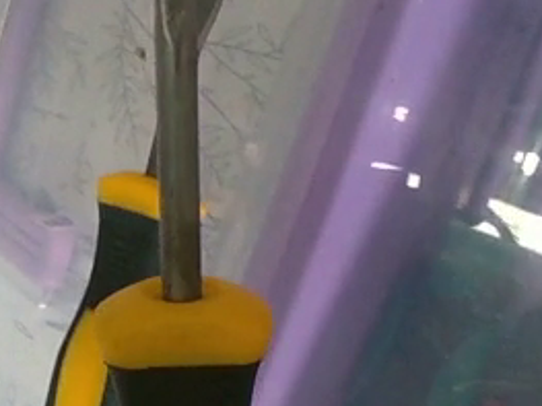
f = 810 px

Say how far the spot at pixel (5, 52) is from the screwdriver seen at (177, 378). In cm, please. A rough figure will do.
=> 20
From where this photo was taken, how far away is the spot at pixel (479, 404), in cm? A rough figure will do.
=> 18
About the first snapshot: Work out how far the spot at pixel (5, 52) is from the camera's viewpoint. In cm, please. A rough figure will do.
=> 24
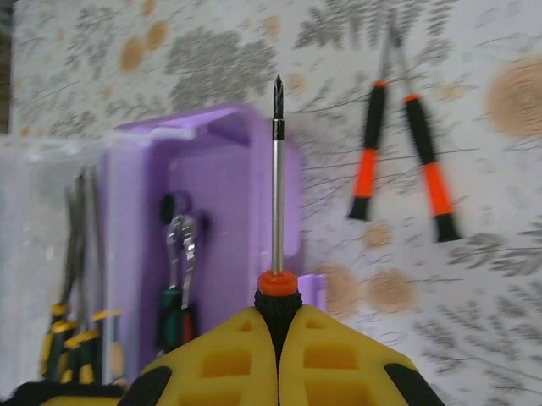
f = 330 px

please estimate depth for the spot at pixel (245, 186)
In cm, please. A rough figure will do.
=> 28
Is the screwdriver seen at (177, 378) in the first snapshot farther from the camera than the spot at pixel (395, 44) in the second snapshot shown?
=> No
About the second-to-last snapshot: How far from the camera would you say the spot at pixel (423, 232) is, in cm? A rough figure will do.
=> 19
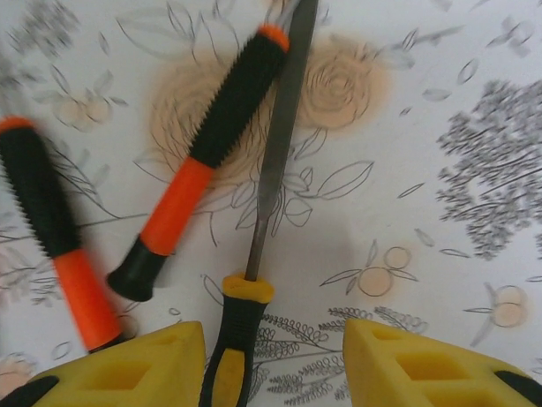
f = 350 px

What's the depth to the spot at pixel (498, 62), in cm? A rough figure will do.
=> 11
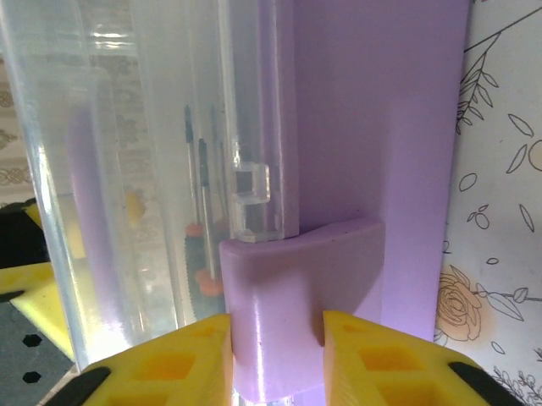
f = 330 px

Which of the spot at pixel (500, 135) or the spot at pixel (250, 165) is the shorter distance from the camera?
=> spot at pixel (250, 165)
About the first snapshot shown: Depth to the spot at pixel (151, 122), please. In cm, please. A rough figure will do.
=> 22
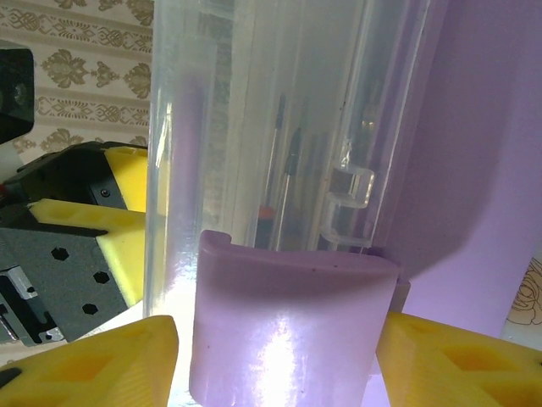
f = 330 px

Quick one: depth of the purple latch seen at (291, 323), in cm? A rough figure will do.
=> 8
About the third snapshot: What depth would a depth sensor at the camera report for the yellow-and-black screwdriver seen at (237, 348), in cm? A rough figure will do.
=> 11
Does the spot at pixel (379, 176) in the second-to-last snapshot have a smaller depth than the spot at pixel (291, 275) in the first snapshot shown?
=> Yes
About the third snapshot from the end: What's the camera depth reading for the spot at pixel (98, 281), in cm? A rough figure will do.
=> 12
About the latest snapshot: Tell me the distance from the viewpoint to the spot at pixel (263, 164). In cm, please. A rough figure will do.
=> 10
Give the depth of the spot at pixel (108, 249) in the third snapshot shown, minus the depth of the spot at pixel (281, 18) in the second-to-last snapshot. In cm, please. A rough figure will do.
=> 5
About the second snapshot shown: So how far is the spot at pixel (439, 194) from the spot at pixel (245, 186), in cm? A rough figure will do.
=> 15
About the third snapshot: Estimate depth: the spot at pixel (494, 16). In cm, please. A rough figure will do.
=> 11
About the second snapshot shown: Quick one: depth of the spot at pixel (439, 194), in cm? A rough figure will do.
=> 20
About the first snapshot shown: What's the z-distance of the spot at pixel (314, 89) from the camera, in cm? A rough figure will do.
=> 20
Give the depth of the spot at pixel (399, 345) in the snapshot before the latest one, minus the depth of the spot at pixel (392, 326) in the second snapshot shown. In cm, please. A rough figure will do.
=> -15
